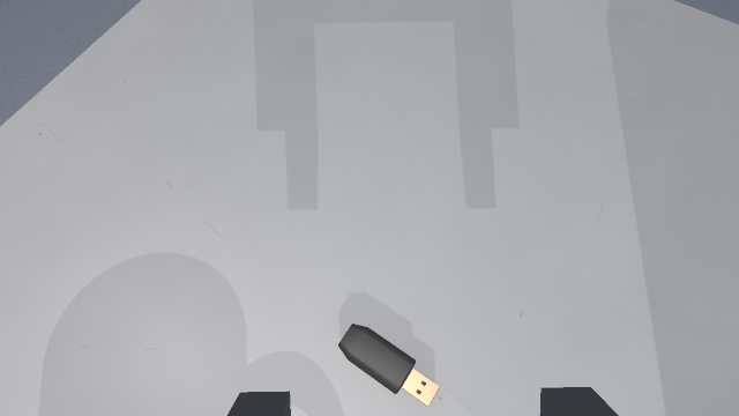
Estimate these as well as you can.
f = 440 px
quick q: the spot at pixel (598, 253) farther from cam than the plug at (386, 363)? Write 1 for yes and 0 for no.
1
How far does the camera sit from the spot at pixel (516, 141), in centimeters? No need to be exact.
Maybe 22 cm.
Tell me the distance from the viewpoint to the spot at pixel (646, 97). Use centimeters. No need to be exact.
It's about 22 cm away.
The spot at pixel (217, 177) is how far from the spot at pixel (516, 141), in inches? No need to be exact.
They're about 6 in apart.
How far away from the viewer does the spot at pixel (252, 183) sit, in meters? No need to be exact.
That's 0.21 m.
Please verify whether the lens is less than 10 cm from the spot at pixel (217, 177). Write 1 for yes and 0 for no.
0
